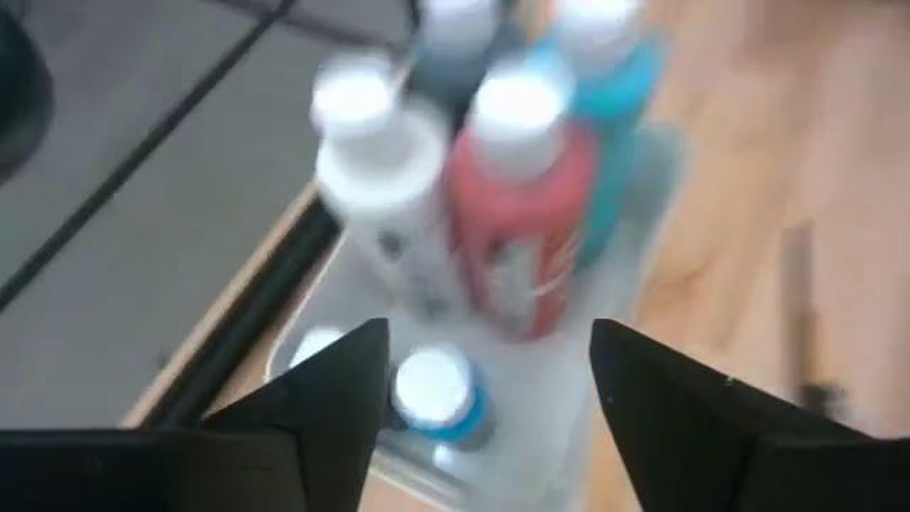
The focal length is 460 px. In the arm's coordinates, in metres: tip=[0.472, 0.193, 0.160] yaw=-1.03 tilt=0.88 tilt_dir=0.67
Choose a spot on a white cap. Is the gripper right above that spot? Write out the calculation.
White cap: pixel (519, 107)
Spot straight below the gripper: (524, 441)
Offset right in the image: about 0.009 m
Offset up in the image: about 0.064 m
Image right, in the arm's axes = (cos(yaw), sin(yaw)) = (cos(-1.03), sin(-1.03)) = (0.515, -0.857)
Image up, in the arm's axes = (-sin(yaw), cos(yaw)) = (0.857, 0.515)
Move = offset right * image right + offset up * image up = 0.009 * (0.515, -0.857) + 0.064 * (0.857, 0.515) = (0.059, 0.025) m
Target = tip + move = (0.472, 0.193) + (0.059, 0.025) = (0.531, 0.218) m
Distance to move = sqrt(0.059^2 + 0.025^2) = 0.064 m
Lined up (within 0.02 m)? 0.064 >= 0.02, so no
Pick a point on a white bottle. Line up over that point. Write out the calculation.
White bottle: pixel (384, 148)
Spot straight below the gripper: (524, 441)
Offset right in the image: about -0.035 m
Offset up in the image: about 0.068 m
Image right, in the arm's axes = (cos(yaw), sin(yaw)) = (cos(-1.03), sin(-1.03)) = (0.515, -0.857)
Image up, in the arm's axes = (-sin(yaw), cos(yaw)) = (0.857, 0.515)
Move = offset right * image right + offset up * image up = -0.035 * (0.515, -0.857) + 0.068 * (0.857, 0.515) = (0.040, 0.065) m
Target = tip + move = (0.472, 0.193) + (0.040, 0.065) = (0.512, 0.258) m
Distance to move = sqrt(0.040^2 + 0.065^2) = 0.076 m
Lined up before moving (within 0.02 m)? 0.076 >= 0.02, so no
